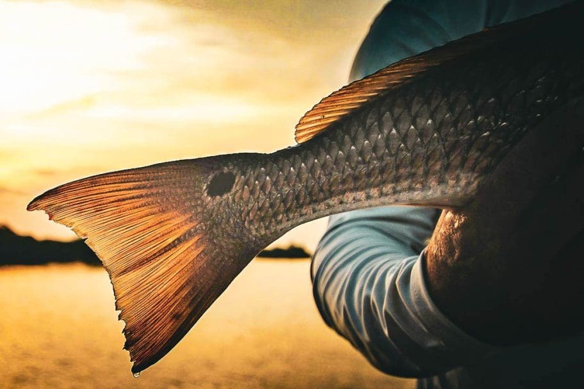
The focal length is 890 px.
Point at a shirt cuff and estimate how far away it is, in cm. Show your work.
Pixel: (440, 321)
Edges: (410, 274), (471, 359)
Apparent span = sqrt((471 - 410)^2 + (359 - 274)^2) = 105 px
True span ≈ 8.0 cm
Depth = focal length * true span / apparent span = 890 * 8.0 / 105 = 67.8 cm
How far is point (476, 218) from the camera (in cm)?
63.2
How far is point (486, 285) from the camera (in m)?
0.64
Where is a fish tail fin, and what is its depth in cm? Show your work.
Pixel: (156, 243)
Edges: (129, 171), (185, 332)
Apparent span = sqrt((185 - 129)^2 + (332 - 171)^2) = 170 px
True span ≈ 13.1 cm
Depth = focal length * true span / apparent span = 890 * 13.1 / 170 = 68.6 cm
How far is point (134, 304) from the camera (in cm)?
67.7
